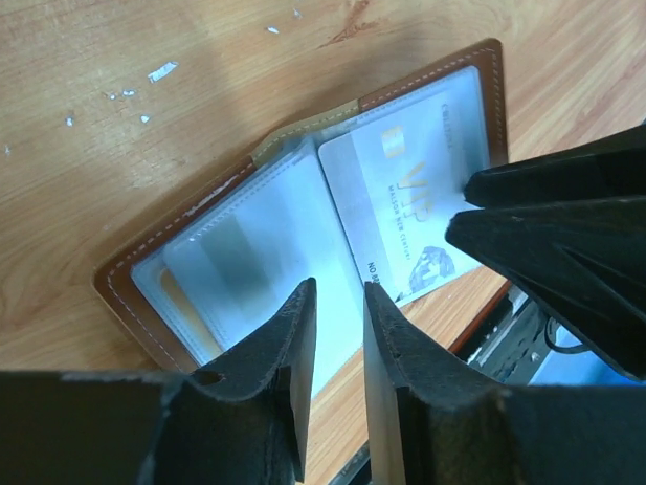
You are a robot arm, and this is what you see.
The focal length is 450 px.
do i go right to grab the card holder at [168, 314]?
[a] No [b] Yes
[a]
